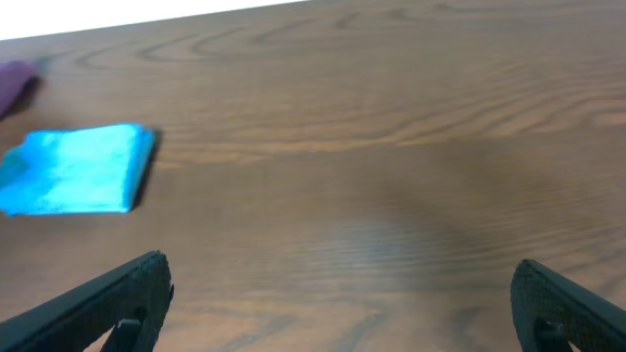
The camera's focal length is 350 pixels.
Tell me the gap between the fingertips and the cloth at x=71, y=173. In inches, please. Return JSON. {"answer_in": 16.4}
